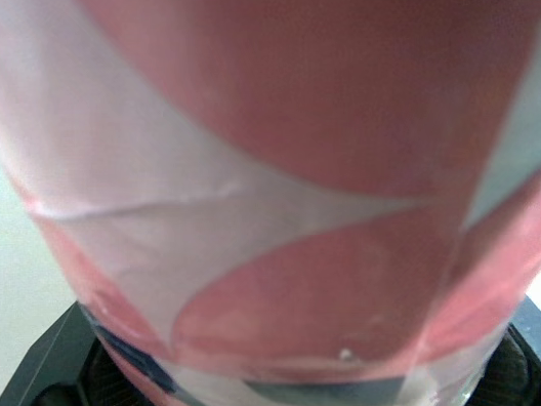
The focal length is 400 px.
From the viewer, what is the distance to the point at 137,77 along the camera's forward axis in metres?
0.041

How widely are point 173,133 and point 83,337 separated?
0.042m

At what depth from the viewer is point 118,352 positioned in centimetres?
6.0

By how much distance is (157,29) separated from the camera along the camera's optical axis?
3.9 cm

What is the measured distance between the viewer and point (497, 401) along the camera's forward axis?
65mm

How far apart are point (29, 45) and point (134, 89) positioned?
13mm

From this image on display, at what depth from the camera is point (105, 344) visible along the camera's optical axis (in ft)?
0.207

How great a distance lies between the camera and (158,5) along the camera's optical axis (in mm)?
38

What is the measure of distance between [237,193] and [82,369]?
1.58 inches

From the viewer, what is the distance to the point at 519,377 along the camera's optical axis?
2.39 inches

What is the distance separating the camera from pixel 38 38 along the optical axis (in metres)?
0.042

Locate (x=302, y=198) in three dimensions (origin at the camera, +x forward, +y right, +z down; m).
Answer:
(0.043, 0.003, 0.000)

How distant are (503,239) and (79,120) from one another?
0.172ft

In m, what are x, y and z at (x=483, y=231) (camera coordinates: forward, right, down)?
(0.047, 0.025, 0.003)

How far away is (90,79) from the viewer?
42 mm

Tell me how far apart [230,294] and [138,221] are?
0.045ft

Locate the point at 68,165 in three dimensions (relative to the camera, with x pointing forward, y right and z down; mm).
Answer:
(48, -24, -4)
